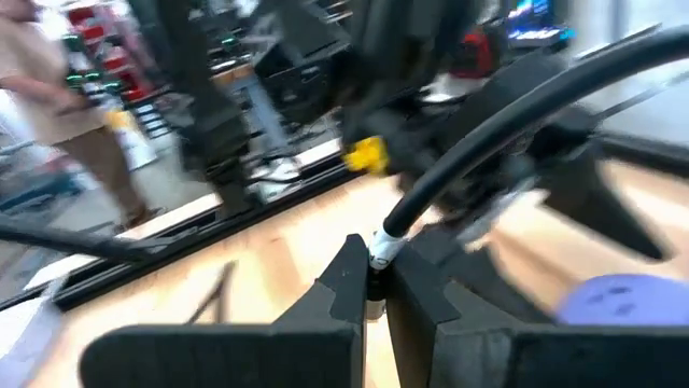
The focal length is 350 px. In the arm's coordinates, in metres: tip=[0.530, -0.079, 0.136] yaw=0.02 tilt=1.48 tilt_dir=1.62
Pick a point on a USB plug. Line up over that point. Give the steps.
USB plug: pixel (379, 250)
Spot straight below the gripper: below the picture
Error right in the picture: about 0.004 m
Error up in the picture: about -0.019 m, after correcting for the viewing angle (in raw pixels, the point is above the landing spot)
Picture right, in the arm's axes = (cos(yaw), sin(yaw)) = (cos(0.02), sin(0.02)) = (1.000, 0.020)
Picture up, in the arm's axes = (-sin(yaw), cos(yaw)) = (-0.020, 1.000)
Move = error right * picture right + error up * picture up = 0.004 * (1.000, 0.020) + (-0.019) * (-0.020, 1.000) = (0.004, -0.019) m
Goal = tip + move = (0.530, -0.079) + (0.004, -0.019) = (0.534, -0.098) m
Length of the move = sqrt(0.004^2 + (-0.019)^2) = 0.019 m
Lined up before moving (within 0.02 m)? 0.019 < 0.02, so yes
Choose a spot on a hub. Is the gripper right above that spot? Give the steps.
Hub: pixel (623, 300)
Spot straight below the gripper: below the picture
Error right in the picture: about 0.112 m
Error up in the picture: about 0.056 m
Picture right, in the arm's axes = (cos(yaw), sin(yaw)) = (cos(0.02), sin(0.02)) = (1.000, 0.020)
Picture up, in the arm's axes = (-sin(yaw), cos(yaw)) = (-0.020, 1.000)
Move = error right * picture right + error up * picture up = 0.112 * (1.000, 0.020) + 0.056 * (-0.020, 1.000) = (0.111, 0.058) m
Goal = tip + move = (0.530, -0.079) + (0.111, 0.058) = (0.641, -0.021) m
Length of the move = sqrt(0.111^2 + 0.058^2) = 0.125 m
Lined up (within 0.02 m)? 0.125 >= 0.02, so no
